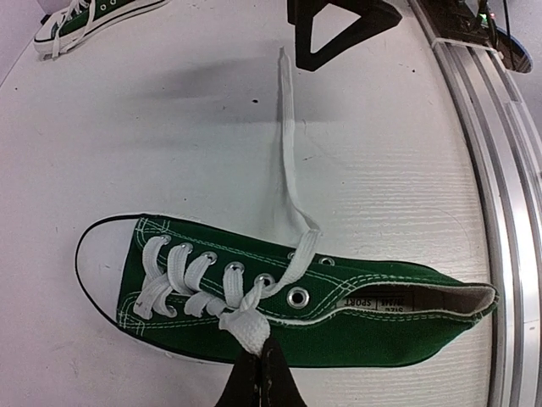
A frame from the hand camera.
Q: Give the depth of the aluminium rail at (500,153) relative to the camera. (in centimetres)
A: The depth is 19.1 centimetres.
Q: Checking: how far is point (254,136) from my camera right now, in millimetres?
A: About 235 millimetres from the camera.
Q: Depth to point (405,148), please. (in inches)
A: Around 8.5 inches.
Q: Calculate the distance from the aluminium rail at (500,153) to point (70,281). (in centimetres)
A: ~38.9 centimetres
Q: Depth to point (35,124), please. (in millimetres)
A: Somewhere near 291 millimetres.
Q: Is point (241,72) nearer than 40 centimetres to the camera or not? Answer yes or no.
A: yes
